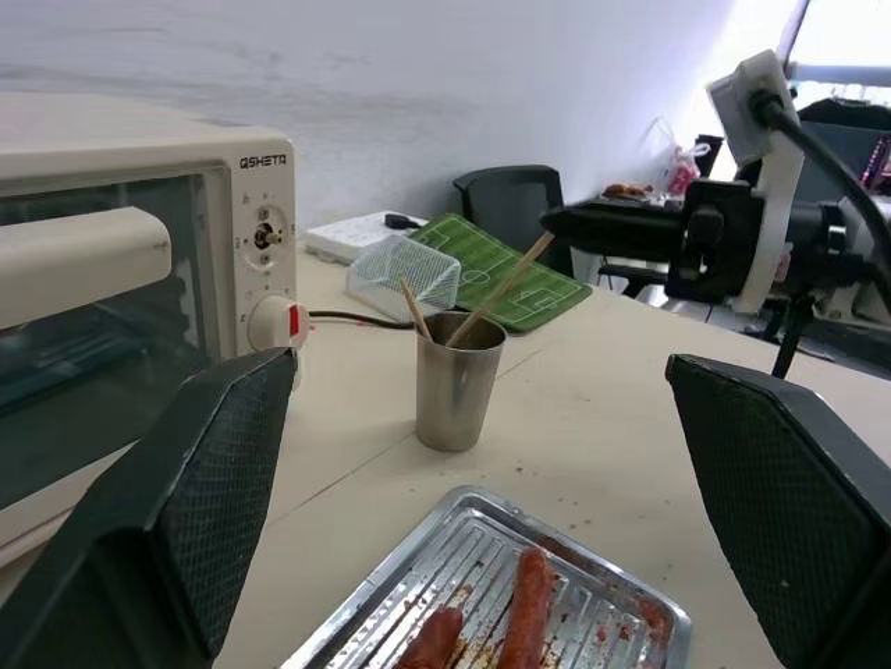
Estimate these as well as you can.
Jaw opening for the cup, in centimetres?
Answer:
5
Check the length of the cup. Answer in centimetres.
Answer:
8
